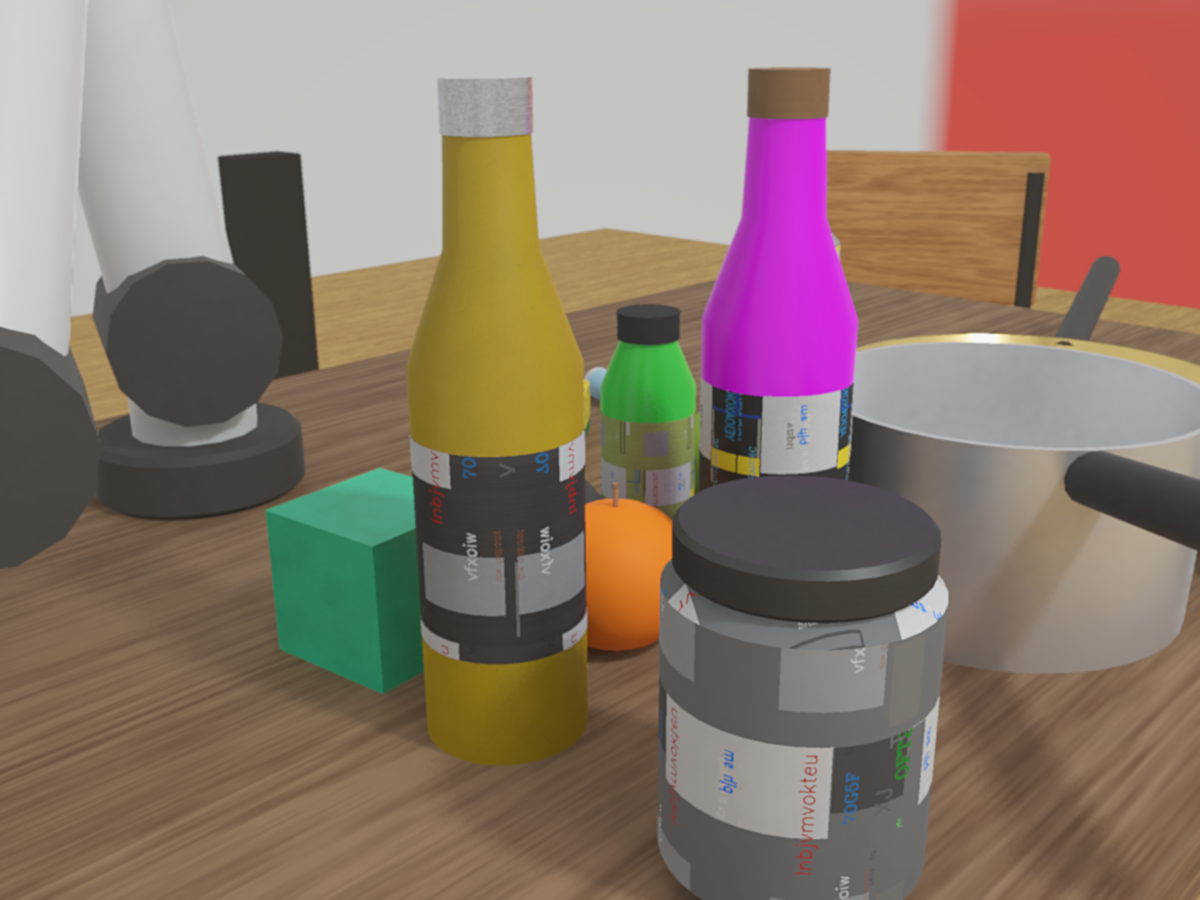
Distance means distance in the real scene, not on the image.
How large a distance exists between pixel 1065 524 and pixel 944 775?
0.111 meters

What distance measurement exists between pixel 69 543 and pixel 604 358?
0.456 metres

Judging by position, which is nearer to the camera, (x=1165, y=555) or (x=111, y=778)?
(x=111, y=778)

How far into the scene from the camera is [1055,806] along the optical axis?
40.8 cm

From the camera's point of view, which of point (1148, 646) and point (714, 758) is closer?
point (714, 758)

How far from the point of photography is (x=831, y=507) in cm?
35.7

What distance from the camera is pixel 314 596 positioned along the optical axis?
0.491m

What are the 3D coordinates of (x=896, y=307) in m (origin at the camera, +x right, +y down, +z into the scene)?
(0.275, -0.132, 1.139)

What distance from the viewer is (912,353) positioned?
614 mm

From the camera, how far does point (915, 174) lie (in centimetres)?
207.2

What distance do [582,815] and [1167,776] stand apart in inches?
7.96

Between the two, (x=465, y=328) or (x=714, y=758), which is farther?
(x=465, y=328)

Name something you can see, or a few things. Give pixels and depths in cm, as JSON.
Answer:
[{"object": "cube", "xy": [350, 579], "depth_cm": 47.3}, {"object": "pot", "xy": [1040, 504], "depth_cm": 46.7}]

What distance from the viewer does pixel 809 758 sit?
32.7cm

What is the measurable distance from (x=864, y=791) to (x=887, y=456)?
0.615 feet

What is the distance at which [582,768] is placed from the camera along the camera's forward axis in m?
0.431

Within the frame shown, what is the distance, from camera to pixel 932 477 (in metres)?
0.479

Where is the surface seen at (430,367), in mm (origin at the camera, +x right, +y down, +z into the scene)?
(-54, -27, 395)
